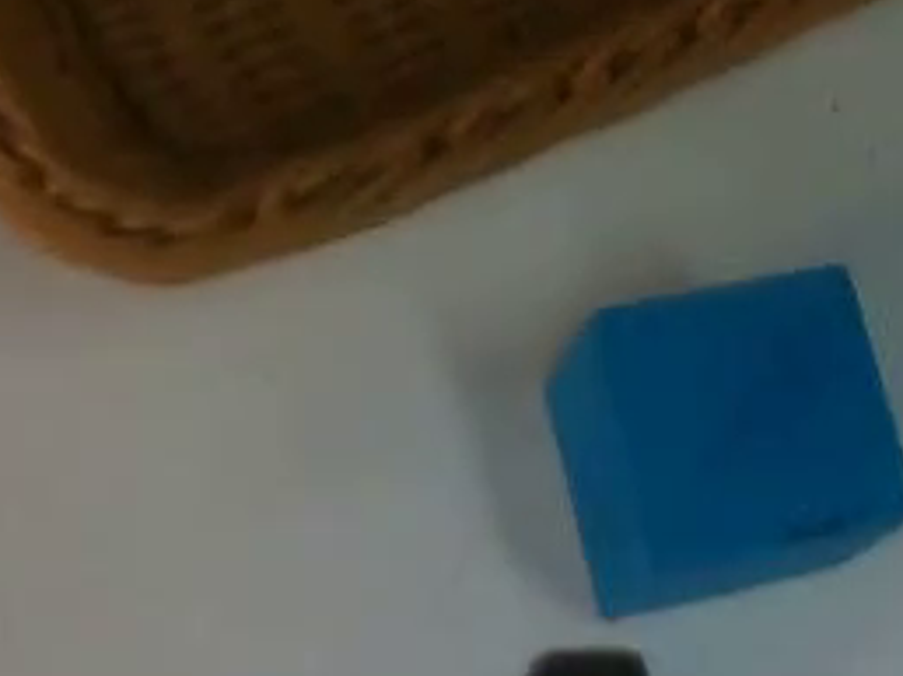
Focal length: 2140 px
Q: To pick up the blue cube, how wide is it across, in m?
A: approx. 0.061 meters
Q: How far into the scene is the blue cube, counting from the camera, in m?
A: approx. 0.370 meters
